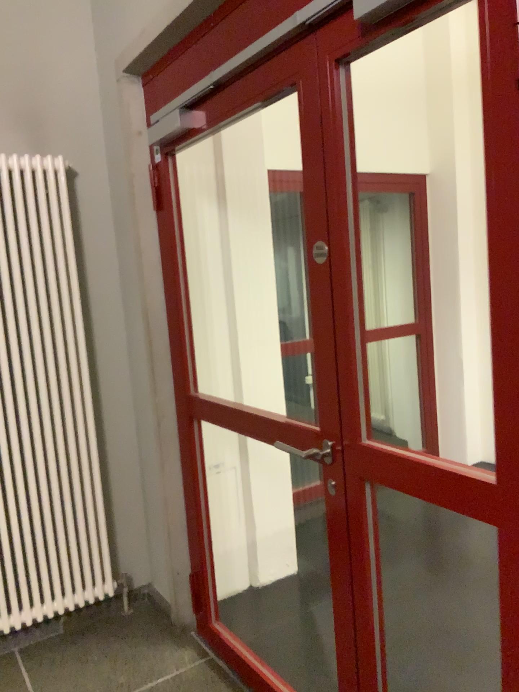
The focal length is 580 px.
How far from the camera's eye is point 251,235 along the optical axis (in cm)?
279

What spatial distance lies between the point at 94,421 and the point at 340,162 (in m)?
1.82

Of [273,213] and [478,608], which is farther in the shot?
[273,213]

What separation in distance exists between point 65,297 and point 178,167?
0.76 meters

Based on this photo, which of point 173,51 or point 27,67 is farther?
point 27,67

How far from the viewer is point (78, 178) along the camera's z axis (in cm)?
264

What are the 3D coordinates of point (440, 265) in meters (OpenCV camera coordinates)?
(1.37, -0.55, 4.36)

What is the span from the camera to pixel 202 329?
2.72 m

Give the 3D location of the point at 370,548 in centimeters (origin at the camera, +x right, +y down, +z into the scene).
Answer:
(30, 57, 158)

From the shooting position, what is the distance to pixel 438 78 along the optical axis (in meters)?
4.06

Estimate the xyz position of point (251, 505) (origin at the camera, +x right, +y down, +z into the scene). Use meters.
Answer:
(-0.03, 0.82, 2.86)

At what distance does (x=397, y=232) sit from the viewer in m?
4.87

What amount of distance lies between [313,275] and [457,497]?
25.2 inches

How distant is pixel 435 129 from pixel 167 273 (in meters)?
2.74

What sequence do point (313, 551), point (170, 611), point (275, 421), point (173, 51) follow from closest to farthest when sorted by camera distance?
1. point (275, 421)
2. point (173, 51)
3. point (170, 611)
4. point (313, 551)

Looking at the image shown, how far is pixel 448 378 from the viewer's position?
14.6 ft

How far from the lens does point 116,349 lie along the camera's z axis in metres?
2.70

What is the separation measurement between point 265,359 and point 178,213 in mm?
849

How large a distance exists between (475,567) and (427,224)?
2435 millimetres

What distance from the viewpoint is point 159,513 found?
8.93ft

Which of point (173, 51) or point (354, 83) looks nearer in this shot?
point (173, 51)

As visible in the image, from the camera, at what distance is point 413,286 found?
4.38 m

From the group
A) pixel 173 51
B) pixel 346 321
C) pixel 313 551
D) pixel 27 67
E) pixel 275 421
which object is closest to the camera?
pixel 346 321
